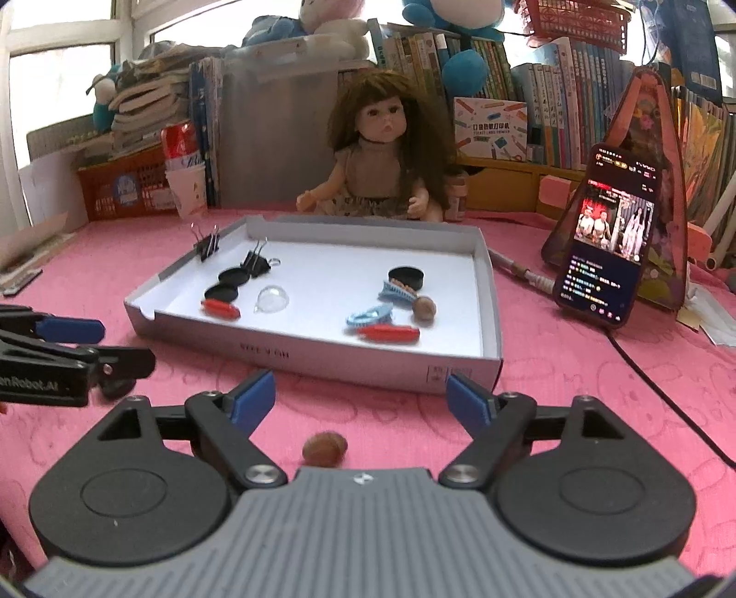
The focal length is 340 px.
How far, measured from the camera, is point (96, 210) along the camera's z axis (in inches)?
25.54

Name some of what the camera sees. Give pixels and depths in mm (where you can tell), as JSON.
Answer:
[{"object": "shallow white box tray", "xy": [323, 364], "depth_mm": 214}, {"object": "walnut", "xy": [423, 308], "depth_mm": 269}, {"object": "clear dome", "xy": [271, 297]}, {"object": "phone", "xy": [607, 234], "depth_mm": 249}]

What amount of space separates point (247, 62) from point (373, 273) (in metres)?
0.466

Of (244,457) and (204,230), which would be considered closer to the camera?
(244,457)

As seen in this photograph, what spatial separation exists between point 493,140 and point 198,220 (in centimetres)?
50.4

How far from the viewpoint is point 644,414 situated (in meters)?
0.169

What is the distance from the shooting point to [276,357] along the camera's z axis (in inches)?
8.70

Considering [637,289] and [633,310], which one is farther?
[633,310]

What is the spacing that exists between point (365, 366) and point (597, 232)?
0.237m

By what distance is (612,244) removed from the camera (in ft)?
0.809

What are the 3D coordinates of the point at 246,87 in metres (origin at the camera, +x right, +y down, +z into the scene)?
(-0.208, -0.365, 0.503)

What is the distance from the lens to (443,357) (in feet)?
0.621

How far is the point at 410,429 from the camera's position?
18.7cm

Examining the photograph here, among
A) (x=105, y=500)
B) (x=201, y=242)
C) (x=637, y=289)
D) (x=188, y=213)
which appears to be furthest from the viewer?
(x=188, y=213)

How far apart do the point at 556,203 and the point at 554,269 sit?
0.080 metres

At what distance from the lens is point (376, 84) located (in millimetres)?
370

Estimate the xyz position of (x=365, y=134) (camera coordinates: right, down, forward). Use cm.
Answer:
(0.1, -21.2, 42.1)

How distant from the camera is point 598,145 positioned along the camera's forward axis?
251 mm
